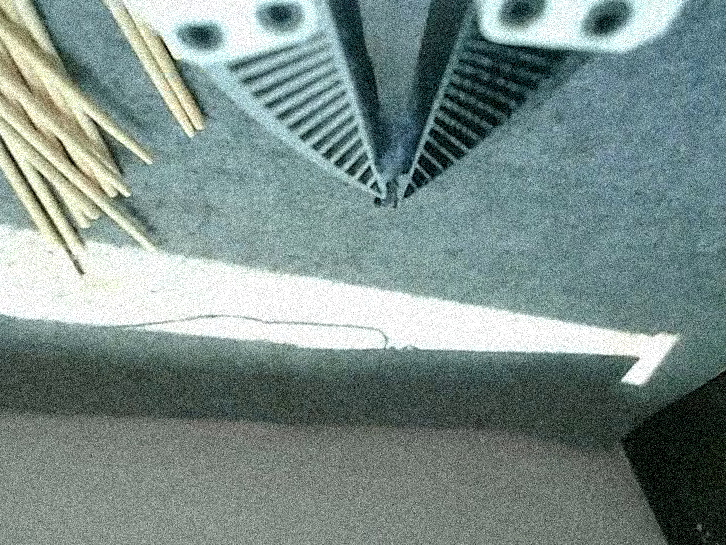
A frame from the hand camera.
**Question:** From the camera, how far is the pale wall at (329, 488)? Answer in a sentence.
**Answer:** Looking through the camera, the pale wall at (329, 488) is about 44.8 cm away.

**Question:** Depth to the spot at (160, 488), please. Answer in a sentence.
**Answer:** From where the picture was taken, the spot at (160, 488) is about 40.8 cm away.

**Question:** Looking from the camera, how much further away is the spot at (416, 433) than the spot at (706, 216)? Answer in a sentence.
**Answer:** Relative to the spot at (706, 216), the spot at (416, 433) is further back by 19.5 cm.

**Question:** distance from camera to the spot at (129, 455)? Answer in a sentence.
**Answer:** Seen from the camera, the spot at (129, 455) lies at a depth of 41.8 cm.

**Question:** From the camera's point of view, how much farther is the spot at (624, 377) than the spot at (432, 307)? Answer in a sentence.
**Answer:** Subtracting the depth of the spot at (432, 307) from that of the spot at (624, 377) gives 10.4 cm.

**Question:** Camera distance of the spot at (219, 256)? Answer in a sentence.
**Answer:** The spot at (219, 256) sits 29.6 cm from the camera.

